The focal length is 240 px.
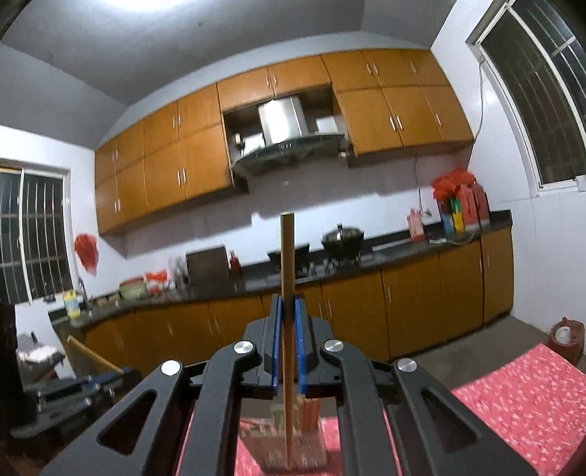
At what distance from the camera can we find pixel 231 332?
1450mm

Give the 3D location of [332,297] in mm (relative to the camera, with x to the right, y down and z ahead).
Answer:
(238, 356, 1372)

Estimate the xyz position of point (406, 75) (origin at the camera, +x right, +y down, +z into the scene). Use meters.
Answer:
(0.942, -1.339, 1.442)

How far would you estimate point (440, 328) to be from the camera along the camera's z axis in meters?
1.30

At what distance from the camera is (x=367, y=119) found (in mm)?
1507

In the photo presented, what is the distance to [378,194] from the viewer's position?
1.87m

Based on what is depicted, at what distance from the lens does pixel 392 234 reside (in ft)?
6.08

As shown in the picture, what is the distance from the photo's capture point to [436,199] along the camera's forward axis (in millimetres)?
1790

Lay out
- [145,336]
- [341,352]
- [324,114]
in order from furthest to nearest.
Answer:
[324,114]
[145,336]
[341,352]

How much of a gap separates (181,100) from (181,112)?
0.13 m

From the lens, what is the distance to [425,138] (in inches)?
57.47

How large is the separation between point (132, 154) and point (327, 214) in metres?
1.88

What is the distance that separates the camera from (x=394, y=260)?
4.348 ft

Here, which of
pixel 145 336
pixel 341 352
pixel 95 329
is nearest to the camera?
pixel 341 352

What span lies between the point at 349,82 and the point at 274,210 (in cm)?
123.7

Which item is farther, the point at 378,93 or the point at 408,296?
the point at 378,93

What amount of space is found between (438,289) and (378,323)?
45.8cm

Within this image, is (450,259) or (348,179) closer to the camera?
(450,259)

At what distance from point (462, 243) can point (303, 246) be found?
3.597 feet

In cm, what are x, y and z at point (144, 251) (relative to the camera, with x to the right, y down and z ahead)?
(-156.4, 13.7, 214.4)

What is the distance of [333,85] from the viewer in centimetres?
152.0

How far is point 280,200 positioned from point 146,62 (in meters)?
1.78

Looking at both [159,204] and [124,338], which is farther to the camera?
[159,204]
